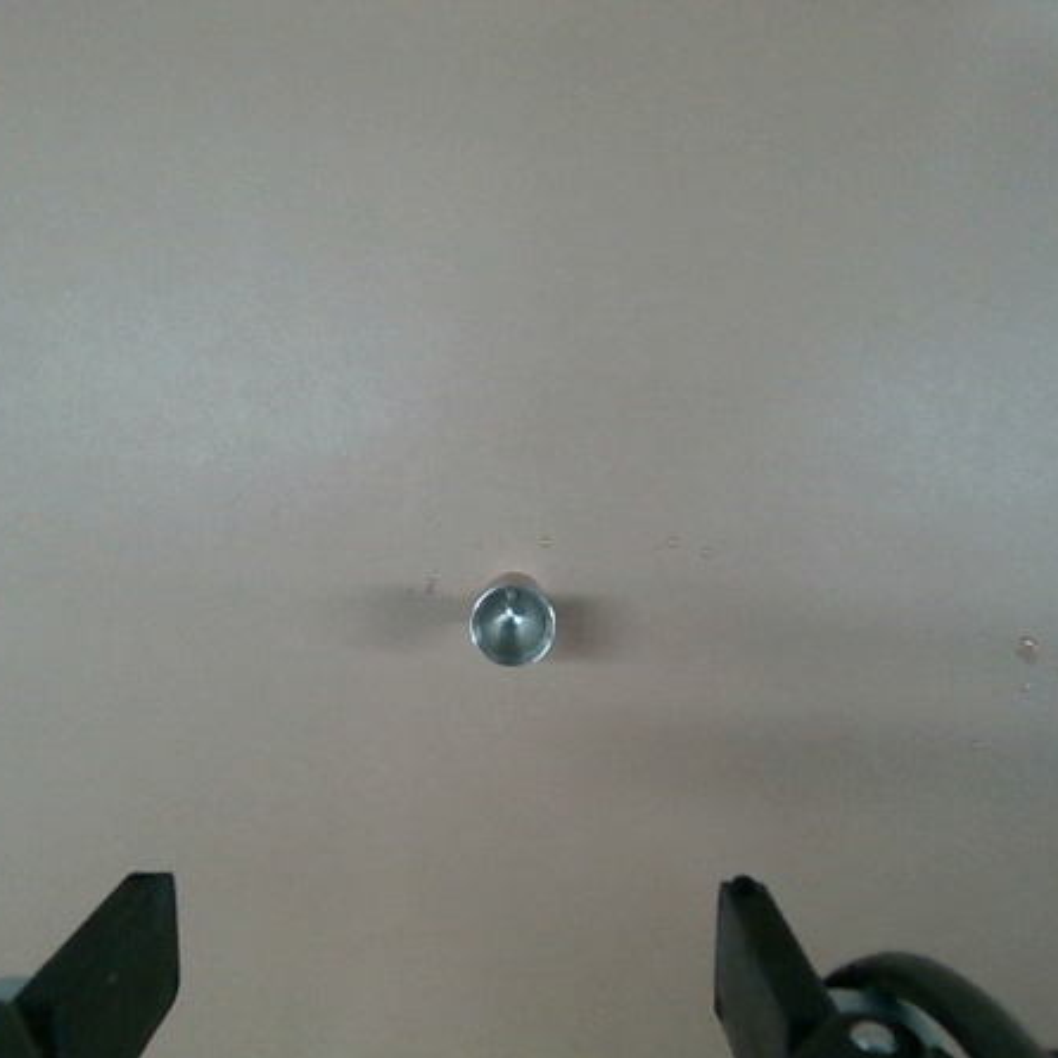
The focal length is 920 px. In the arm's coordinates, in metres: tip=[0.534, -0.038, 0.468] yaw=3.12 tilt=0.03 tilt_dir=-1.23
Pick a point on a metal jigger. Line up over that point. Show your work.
Metal jigger: pixel (513, 622)
Spot straight below the gripper: (496, 635)
Offset right in the image ≈ 0.011 m
Offset up in the image ≈ 0.008 m
Image right, in the arm's axes = (cos(yaw), sin(yaw)) = (cos(3.12), sin(3.12)) = (-1.000, 0.022)
Image up, in the arm's axes = (-sin(yaw), cos(yaw)) = (-0.022, -1.000)
Move = offset right · image right + offset up · image up = 0.011 · (-1.000, 0.022) + 0.008 · (-0.022, -1.000) = (-0.011, -0.008) m
Goal = tip + move = (0.534, -0.038) + (-0.011, -0.008) = (0.523, -0.046) m
Distance to move = √((-0.011)² + (-0.008)²) = 0.014 m
Lined up already (within 0.02 m)? 0.014 < 0.02, so yes
